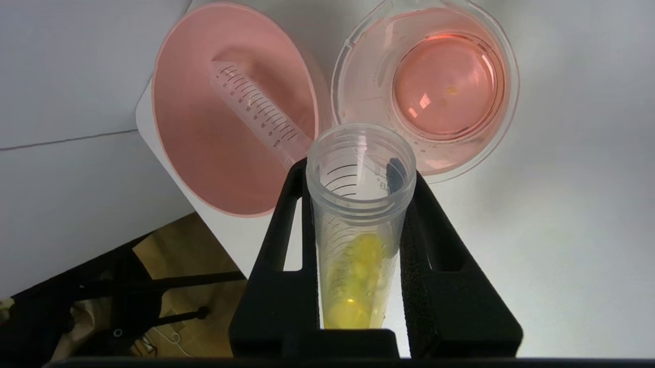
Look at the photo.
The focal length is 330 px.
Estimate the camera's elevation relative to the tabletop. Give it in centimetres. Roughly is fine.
26cm

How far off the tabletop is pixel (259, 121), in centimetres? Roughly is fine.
5cm

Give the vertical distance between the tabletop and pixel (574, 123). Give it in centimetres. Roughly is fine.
0cm

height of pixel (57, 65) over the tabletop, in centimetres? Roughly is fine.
10cm

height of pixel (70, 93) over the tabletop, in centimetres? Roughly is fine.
8cm

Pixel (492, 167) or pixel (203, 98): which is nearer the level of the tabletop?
pixel (492, 167)

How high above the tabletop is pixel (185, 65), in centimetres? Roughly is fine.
6cm

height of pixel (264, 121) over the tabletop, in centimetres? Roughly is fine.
5cm

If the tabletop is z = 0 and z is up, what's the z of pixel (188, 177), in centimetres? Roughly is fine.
7cm

